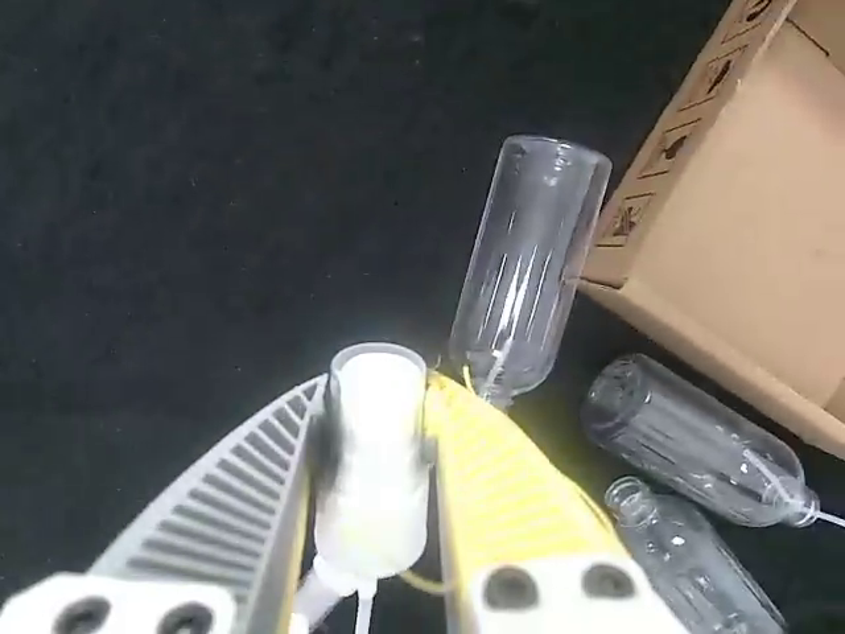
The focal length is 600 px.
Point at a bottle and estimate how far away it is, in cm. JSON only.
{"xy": [547, 188], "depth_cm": 22.7}
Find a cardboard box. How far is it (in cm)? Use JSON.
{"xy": [717, 254], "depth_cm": 27.0}
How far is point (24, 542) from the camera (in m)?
0.25
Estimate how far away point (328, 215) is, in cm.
25.0
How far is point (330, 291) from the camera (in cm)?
25.3
